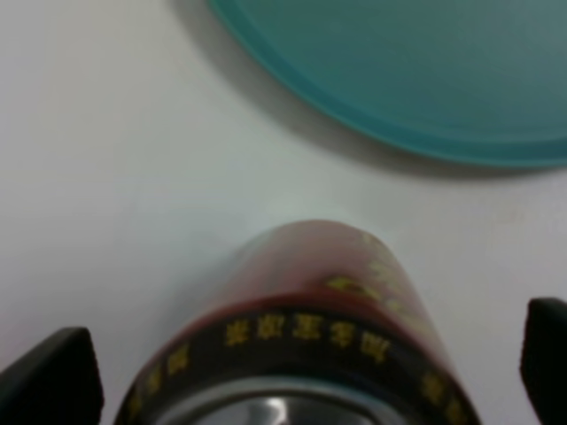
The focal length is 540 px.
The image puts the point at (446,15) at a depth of 15.4 centimetres.
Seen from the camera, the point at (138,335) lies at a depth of 17.2 centimetres.
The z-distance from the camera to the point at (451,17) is 15.3 centimetres.
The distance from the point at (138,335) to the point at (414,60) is 11.9 centimetres.
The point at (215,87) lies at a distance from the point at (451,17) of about 7.2 centimetres.
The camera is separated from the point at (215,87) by 16.7 centimetres.
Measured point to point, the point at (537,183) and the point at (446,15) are 5.4 centimetres apart.
